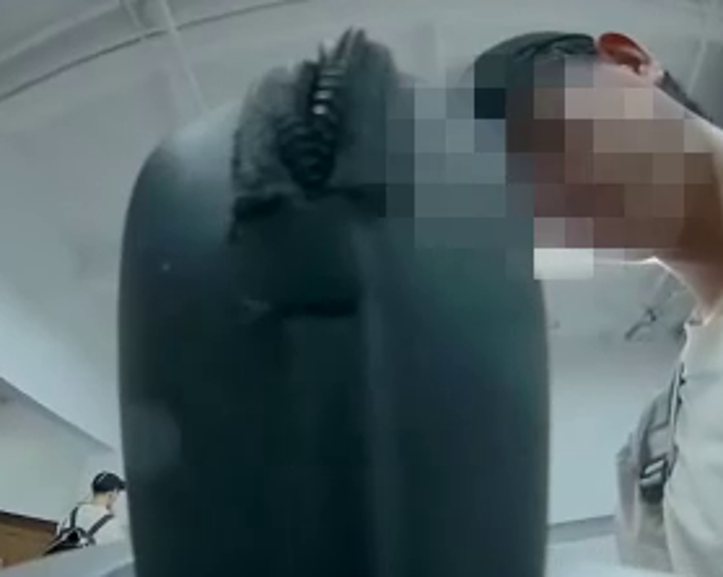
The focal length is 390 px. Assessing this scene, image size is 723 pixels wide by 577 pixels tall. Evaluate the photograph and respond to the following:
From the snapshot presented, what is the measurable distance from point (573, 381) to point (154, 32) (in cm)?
407.9

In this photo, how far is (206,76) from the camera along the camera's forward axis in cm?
201.6

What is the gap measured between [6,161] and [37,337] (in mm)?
1292

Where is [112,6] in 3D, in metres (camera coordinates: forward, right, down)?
(1.547, -1.194, -1.496)

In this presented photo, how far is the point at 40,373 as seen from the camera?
218.9 centimetres

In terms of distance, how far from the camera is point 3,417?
321.4 centimetres

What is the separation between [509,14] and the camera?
6.125 feet

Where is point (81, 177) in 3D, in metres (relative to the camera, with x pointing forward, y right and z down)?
(2.354, -1.965, -0.860)

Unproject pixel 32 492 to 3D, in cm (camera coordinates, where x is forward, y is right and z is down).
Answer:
(274.8, -327.0, 201.5)

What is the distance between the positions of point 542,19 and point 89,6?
241.4 centimetres

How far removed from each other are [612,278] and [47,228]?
182.68 inches

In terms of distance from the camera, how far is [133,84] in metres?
1.971

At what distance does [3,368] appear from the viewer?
1871 mm

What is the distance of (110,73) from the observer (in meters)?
1.789

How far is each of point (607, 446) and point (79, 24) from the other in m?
4.828

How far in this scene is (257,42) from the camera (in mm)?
1852

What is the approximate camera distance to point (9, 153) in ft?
6.667
